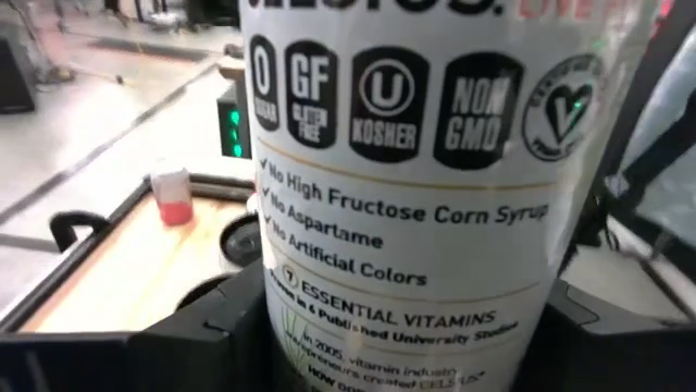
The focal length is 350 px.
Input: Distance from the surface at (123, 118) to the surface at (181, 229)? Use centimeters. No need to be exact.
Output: About 283 centimeters
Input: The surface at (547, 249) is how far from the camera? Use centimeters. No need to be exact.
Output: About 6 centimeters
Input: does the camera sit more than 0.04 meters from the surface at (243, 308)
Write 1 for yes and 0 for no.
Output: 1
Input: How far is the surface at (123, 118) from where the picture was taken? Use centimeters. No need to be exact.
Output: About 293 centimeters
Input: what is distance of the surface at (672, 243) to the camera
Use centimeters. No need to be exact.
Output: About 197 centimeters
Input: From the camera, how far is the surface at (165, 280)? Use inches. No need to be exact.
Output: About 23 inches
